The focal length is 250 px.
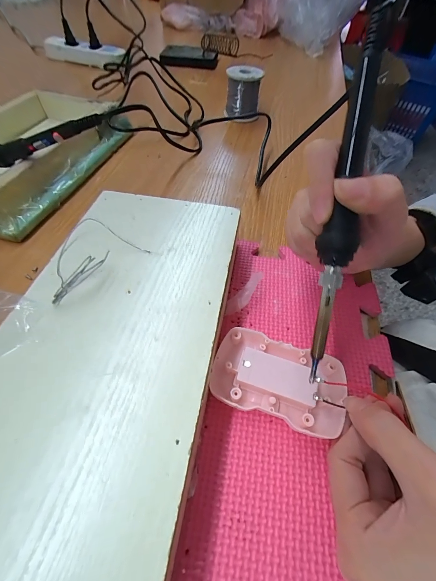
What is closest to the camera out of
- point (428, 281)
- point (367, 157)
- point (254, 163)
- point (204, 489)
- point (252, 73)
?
point (204, 489)

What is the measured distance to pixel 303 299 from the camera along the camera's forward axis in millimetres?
229

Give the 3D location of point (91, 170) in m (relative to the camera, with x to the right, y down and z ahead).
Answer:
(-0.166, -0.157, 0.333)

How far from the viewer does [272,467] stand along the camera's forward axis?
15.7 cm

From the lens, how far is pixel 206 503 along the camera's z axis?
0.479 ft

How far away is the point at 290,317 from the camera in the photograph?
0.716ft

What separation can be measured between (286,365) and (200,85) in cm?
64.1

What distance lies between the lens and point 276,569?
13.2cm

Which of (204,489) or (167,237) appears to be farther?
(167,237)

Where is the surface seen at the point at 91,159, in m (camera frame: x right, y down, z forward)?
(-0.169, -0.175, 0.339)

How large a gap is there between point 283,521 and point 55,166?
0.397 meters

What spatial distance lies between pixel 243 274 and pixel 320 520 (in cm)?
18.0

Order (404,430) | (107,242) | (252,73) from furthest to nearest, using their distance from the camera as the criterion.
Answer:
1. (252,73)
2. (107,242)
3. (404,430)

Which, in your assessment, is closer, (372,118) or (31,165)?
(31,165)

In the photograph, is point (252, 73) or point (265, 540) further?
point (252, 73)

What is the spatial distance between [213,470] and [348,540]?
7.4 cm

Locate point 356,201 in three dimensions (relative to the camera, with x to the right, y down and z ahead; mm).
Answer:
(73, -47, 134)

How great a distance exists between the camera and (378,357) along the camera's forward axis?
0.199 meters

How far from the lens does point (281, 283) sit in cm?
23.9

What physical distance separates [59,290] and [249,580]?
0.646ft

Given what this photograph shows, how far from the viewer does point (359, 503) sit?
11.8 centimetres

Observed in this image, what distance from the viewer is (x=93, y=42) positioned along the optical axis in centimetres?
54.6

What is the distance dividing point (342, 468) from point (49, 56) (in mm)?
911
